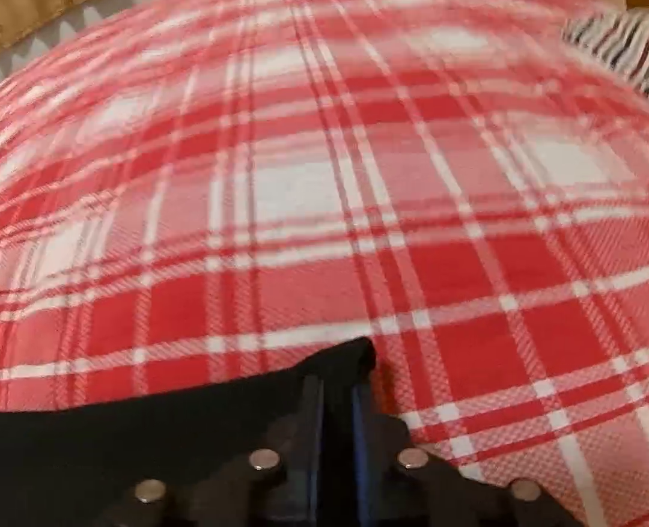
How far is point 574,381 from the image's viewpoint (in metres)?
0.116

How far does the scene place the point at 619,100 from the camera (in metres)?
0.233

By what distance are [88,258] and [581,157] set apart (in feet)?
1.065

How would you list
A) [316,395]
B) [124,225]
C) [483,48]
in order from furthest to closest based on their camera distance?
[483,48], [124,225], [316,395]

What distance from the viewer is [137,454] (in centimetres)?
12.0

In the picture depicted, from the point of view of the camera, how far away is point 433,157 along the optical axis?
0.673 ft

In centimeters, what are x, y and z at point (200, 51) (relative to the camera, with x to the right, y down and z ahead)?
(-14.6, -25.3, 36.8)

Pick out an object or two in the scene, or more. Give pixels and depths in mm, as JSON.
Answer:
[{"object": "pants", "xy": [73, 461], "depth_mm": 118}, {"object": "plaid bed", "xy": [344, 154], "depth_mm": 215}]

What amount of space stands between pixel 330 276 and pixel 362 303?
0.020 m

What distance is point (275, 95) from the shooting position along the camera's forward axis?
0.269m

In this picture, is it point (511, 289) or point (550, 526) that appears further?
point (511, 289)

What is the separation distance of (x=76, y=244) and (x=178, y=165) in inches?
3.51

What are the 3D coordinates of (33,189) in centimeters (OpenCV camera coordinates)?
(-27.6, -7.7, 26.7)

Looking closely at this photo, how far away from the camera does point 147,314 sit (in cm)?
16.9

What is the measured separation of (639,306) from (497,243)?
0.081m

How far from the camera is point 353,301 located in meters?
0.157

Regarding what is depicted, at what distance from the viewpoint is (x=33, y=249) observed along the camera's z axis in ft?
0.714
